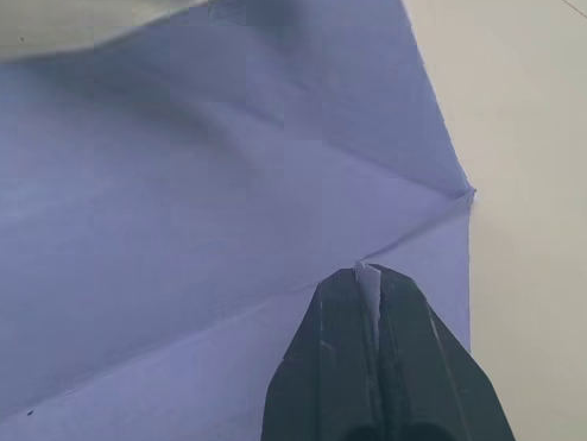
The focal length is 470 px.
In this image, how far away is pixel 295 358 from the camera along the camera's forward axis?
69mm

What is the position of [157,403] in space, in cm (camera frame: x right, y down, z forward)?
(-2.6, 3.5, 9.0)

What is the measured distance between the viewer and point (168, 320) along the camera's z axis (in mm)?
102

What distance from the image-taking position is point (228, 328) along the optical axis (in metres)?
0.10

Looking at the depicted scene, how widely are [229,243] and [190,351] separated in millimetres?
26

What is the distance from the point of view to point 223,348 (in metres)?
0.10

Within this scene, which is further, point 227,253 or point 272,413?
point 227,253

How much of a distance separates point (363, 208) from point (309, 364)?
63 millimetres

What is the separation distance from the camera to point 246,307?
0.10 m

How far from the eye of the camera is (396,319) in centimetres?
7.0

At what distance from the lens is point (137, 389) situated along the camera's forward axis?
0.09m

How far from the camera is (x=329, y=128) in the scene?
137 mm

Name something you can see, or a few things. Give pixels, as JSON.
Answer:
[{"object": "sheet", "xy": [178, 187]}]

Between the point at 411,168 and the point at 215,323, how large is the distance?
69 mm

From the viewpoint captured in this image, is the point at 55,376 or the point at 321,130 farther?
the point at 321,130

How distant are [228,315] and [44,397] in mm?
38

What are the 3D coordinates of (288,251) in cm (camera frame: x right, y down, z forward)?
(-0.1, 0.7, 10.9)

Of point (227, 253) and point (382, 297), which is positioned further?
point (227, 253)
